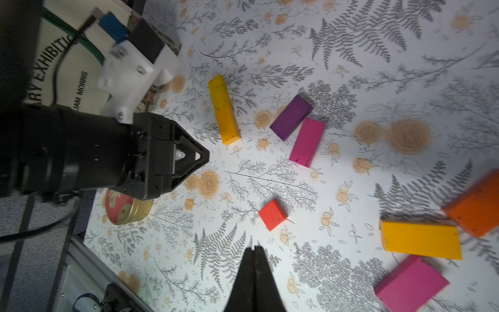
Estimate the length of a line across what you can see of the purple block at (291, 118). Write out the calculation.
Actual size ≈ 2.9 cm
Edges: (282, 111), (298, 124)
Apparent size = √((298 - 282)² + (124 - 111)²) = 21 px
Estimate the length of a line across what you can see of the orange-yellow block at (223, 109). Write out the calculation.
Actual size ≈ 12.3 cm
Edges: (214, 77), (232, 142)
Apparent size = √((232 - 214)² + (142 - 77)²) = 67 px
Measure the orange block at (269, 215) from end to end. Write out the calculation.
Actual size ≈ 3.1 cm
Edges: (263, 221), (281, 208)
Apparent size = √((281 - 263)² + (221 - 208)²) = 22 px
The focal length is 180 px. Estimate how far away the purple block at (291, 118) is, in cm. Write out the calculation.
Distance from the camera = focal length · actual size / apparent size = 180 · 2.9 / 21 = 24.9 cm
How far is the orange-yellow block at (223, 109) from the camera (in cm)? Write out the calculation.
Distance from the camera = focal length · actual size / apparent size = 180 · 12.3 / 67 = 33.0 cm
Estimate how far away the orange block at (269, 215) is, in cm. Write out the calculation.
Distance from the camera = focal length · actual size / apparent size = 180 · 3.1 / 22 = 25.4 cm
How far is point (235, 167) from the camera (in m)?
0.298
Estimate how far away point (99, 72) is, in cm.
30.7
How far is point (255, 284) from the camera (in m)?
0.073
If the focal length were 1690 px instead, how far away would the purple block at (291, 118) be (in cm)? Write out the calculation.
Distance from the camera = focal length · actual size / apparent size = 1690 · 2.9 / 21 = 233.4 cm
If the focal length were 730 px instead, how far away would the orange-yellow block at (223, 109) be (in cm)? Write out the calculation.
Distance from the camera = focal length · actual size / apparent size = 730 · 12.3 / 67 = 134.0 cm
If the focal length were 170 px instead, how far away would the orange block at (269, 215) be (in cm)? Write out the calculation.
Distance from the camera = focal length · actual size / apparent size = 170 · 3.1 / 22 = 24.0 cm
